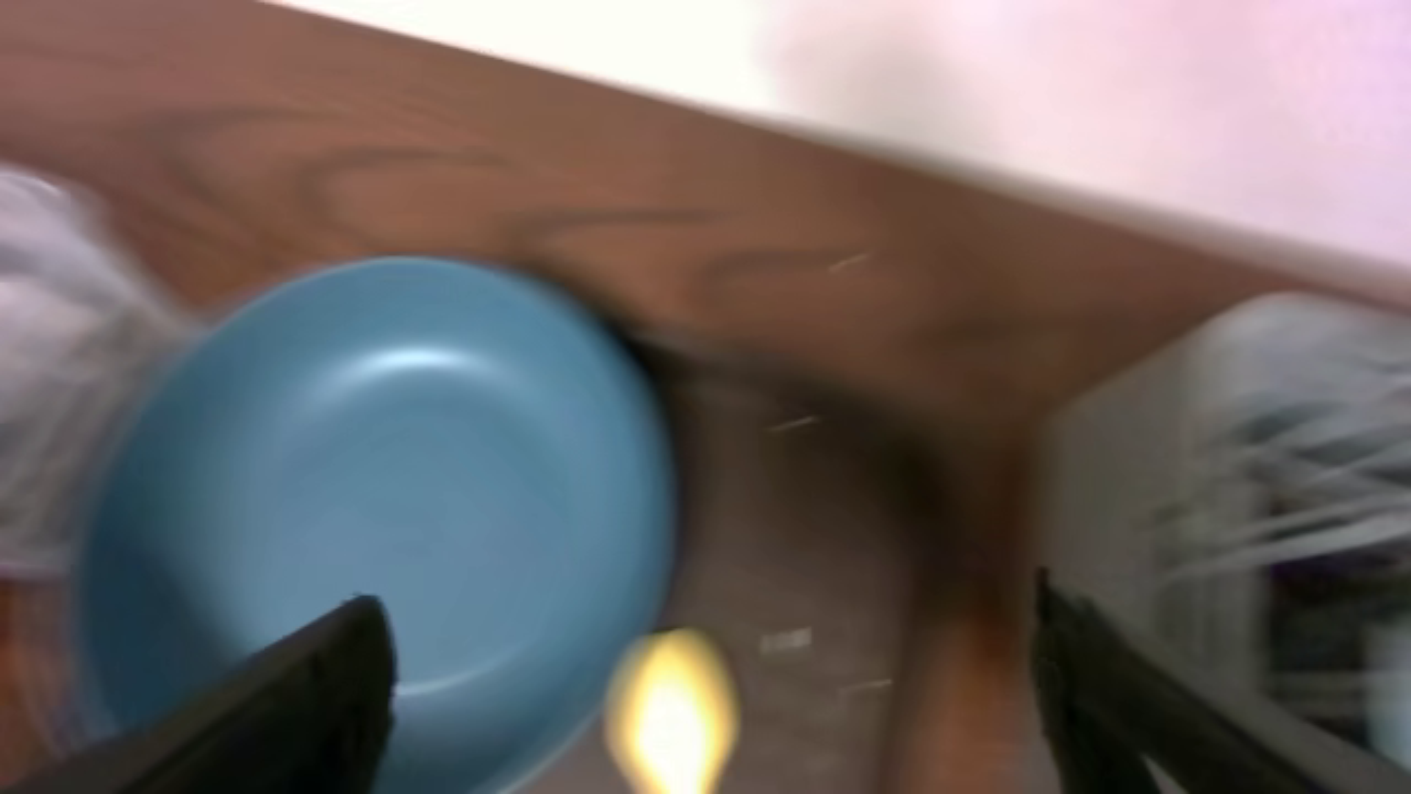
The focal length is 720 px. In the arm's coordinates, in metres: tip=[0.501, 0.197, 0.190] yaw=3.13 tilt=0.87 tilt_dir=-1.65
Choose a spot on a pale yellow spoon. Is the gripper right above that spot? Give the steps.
Pale yellow spoon: at (673, 713)
Spot straight below the gripper: (659, 700)
Gap right in the image: about 0.005 m
Gap up in the image: about -0.005 m
Image right, in the arm's axes = (cos(yaw), sin(yaw)) = (cos(3.13), sin(3.13)) = (-1.000, 0.012)
Image up, in the arm's axes = (-sin(yaw), cos(yaw)) = (-0.012, -1.000)
Move = gap right * image right + gap up * image up = 0.005 * (-1.000, 0.012) + (-0.005) * (-0.012, -1.000) = (-0.005, 0.005) m
Goal = tip + move = (0.501, 0.197) + (-0.005, 0.005) = (0.496, 0.202) m
Distance to move = sqrt((-0.005)^2 + 0.005^2) = 0.007 m
Lined up (within 0.02 m)? 0.007 < 0.02, so yes
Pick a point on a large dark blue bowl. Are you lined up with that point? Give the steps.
Large dark blue bowl: at (393, 444)
Spot straight below the gripper: (659, 700)
Gap right in the image: about -0.115 m
Gap up in the image: about 0.097 m
Image right, in the arm's axes = (cos(yaw), sin(yaw)) = (cos(3.13), sin(3.13)) = (-1.000, 0.012)
Image up, in the arm's axes = (-sin(yaw), cos(yaw)) = (-0.012, -1.000)
Move = gap right * image right + gap up * image up = -0.115 * (-1.000, 0.012) + 0.097 * (-0.012, -1.000) = (0.114, -0.098) m
Goal = tip + move = (0.501, 0.197) + (0.114, -0.098) = (0.615, 0.099) m
Distance to move = sqrt(0.114^2 + (-0.098)^2) = 0.150 m
Lined up (within 0.02 m)? 0.150 >= 0.02, so no
